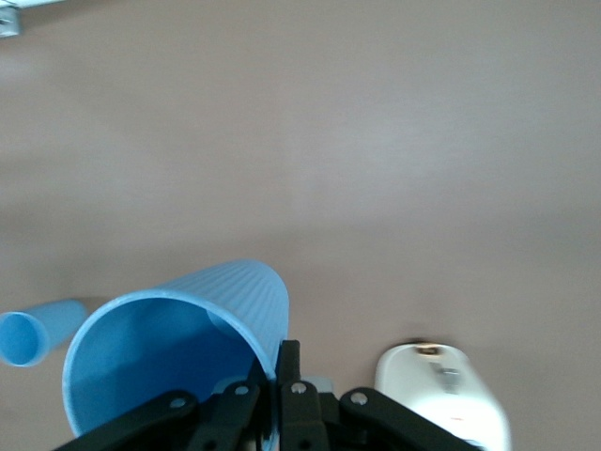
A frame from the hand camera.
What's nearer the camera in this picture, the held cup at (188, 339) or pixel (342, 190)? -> The closer one is the held cup at (188, 339).
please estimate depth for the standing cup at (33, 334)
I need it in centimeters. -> Depth: 55.9 centimeters.
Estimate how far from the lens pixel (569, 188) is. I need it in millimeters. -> Depth: 534 millimeters.
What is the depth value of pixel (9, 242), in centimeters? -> That's 63.1 centimeters.
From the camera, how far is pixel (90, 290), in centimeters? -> Approximately 62.8 centimeters.
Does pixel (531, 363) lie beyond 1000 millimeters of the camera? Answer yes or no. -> No
